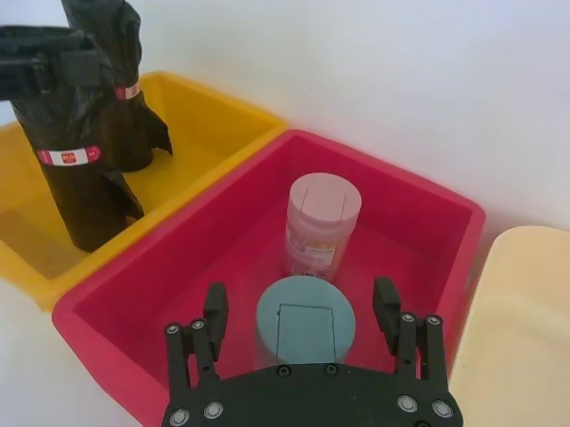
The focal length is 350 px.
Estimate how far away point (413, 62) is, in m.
0.25
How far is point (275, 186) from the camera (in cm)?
31.7
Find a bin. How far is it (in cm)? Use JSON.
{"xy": [216, 131], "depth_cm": 36.4}
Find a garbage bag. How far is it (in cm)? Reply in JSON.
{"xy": [62, 119], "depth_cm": 19.4}
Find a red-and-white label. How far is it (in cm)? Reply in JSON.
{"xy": [82, 156], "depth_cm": 21.5}
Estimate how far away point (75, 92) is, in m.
0.19
